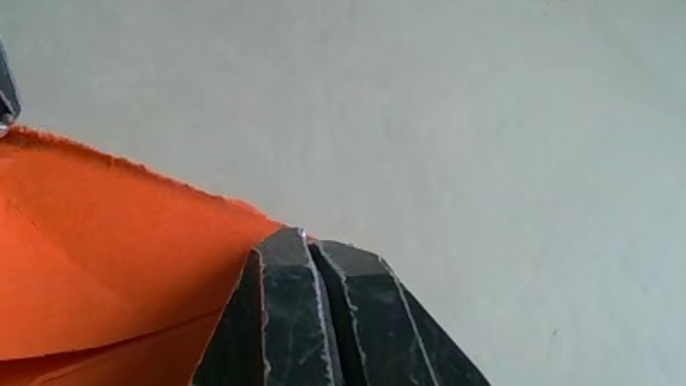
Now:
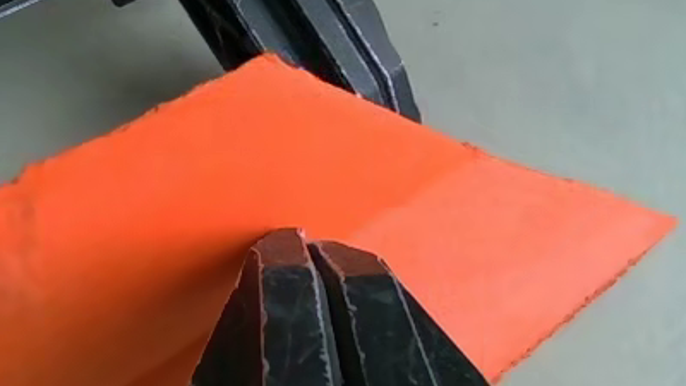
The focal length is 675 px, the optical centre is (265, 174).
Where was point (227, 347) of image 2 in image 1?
on the gripper
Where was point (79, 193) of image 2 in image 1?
out of view
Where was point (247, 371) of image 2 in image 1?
on the gripper
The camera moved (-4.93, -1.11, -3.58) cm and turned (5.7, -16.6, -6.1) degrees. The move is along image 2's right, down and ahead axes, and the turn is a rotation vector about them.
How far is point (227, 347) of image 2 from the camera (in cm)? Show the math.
In image 1: it moves with the camera, so can't triangulate
Estimated depth ≈ 7.2 cm
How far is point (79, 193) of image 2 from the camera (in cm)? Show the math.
In image 1: out of view, so can't triangulate
Estimated depth ≈ 10.7 cm
